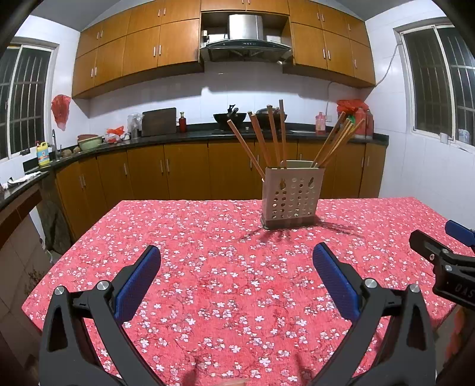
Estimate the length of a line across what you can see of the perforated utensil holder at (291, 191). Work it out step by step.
Physical size ≈ 15.6 cm
Opposite edges: (291, 227), (294, 160)
Size in the image = √((294 − 291)² + (227 − 160)²) = 67 px
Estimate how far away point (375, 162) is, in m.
1.56
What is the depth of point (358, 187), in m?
1.66
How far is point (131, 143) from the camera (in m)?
1.39
